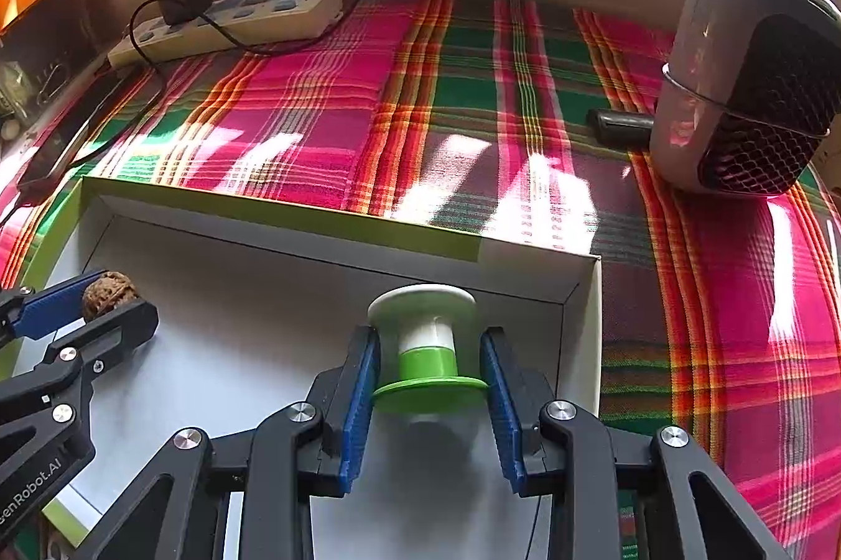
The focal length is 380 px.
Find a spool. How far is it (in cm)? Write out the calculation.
Position in the image: (423, 315)
Endpoints: (422, 284), (431, 413)
Apparent span = sqrt((431 - 422)^2 + (413 - 284)^2) = 129 px
Real span ≈ 3.7 cm
Depth = focal length * real span / apparent span = 380 * 3.7 / 129 = 10.9 cm
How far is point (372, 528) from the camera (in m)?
0.096
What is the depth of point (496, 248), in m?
0.114
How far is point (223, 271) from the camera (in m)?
0.146
